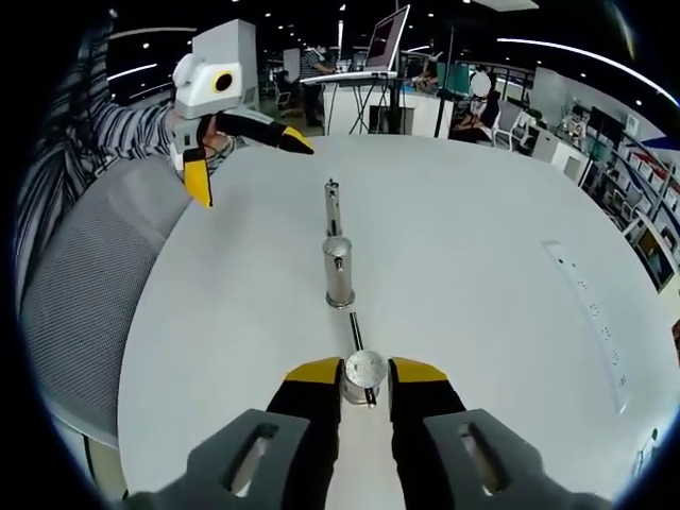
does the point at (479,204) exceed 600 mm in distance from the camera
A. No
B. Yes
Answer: A
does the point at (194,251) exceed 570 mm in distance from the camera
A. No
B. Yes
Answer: A
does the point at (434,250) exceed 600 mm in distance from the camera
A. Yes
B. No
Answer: B
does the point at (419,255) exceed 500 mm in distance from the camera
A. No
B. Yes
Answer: A
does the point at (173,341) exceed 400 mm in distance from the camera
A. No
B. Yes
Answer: A
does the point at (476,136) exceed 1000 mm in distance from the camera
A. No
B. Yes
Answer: B
